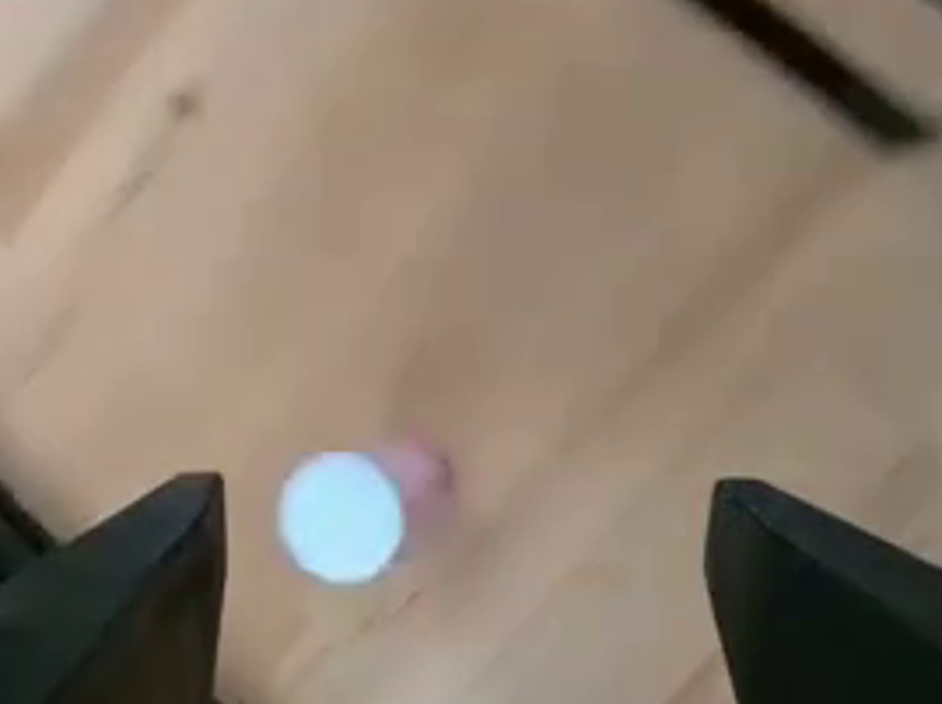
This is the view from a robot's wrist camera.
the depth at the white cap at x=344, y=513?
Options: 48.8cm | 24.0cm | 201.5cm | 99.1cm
24.0cm
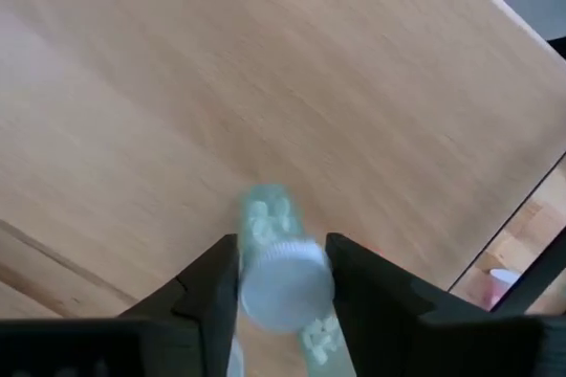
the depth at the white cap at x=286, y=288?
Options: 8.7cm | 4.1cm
8.7cm
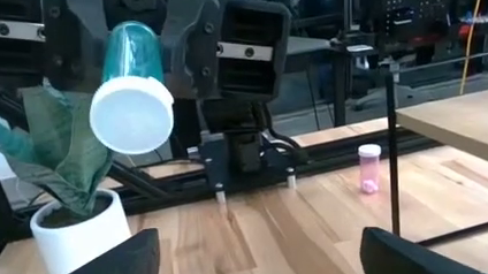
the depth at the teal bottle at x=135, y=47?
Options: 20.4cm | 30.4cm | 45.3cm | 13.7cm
13.7cm
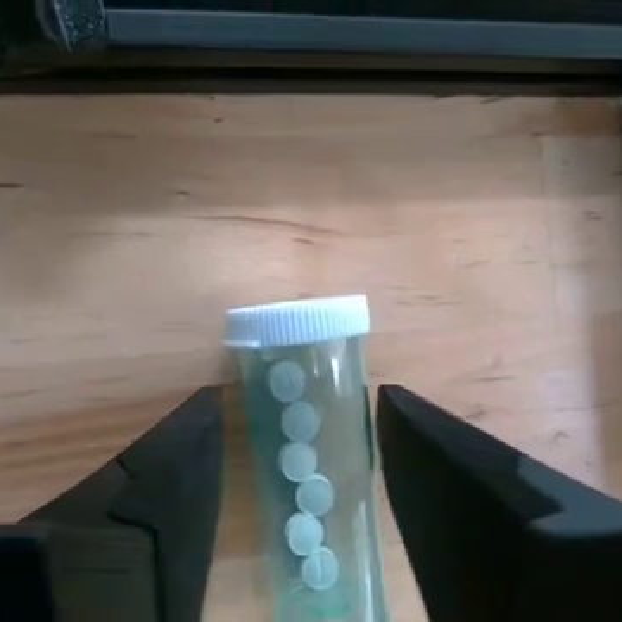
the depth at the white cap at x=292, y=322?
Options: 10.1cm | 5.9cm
10.1cm
